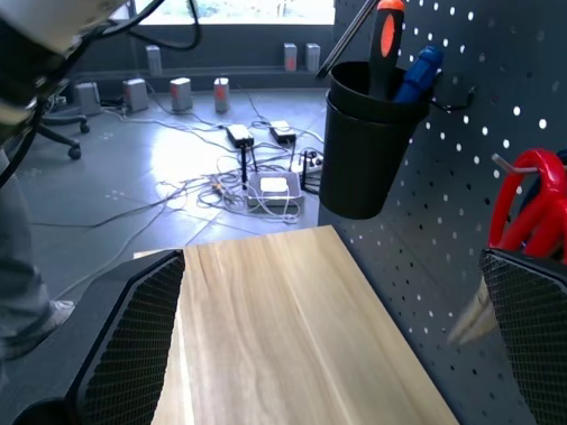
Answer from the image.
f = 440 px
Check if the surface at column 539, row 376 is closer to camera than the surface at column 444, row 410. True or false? True
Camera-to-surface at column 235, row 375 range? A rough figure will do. 442 millimetres
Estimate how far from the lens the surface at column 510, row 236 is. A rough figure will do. 225 millimetres
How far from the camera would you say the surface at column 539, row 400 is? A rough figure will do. 81 millimetres
